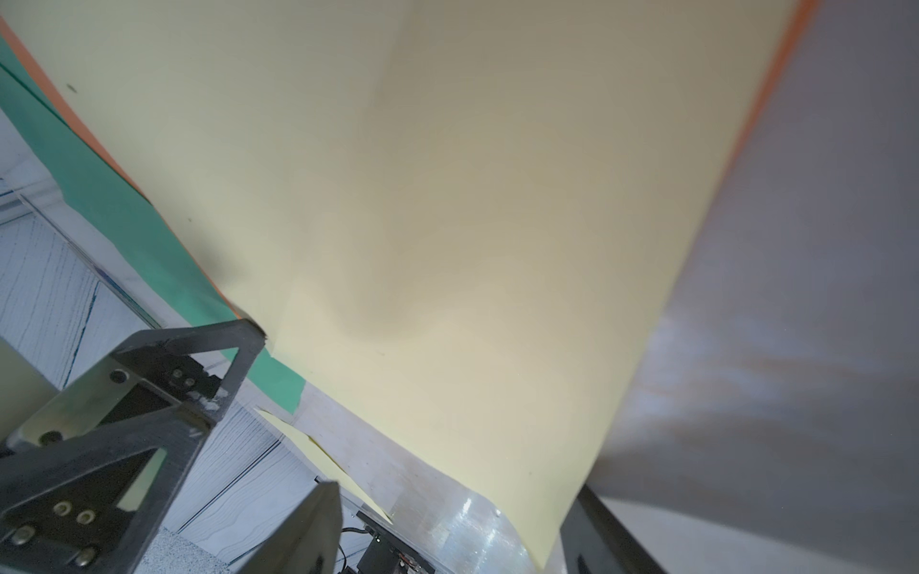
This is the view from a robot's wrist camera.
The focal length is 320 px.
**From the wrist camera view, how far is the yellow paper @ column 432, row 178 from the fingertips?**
8.1 cm

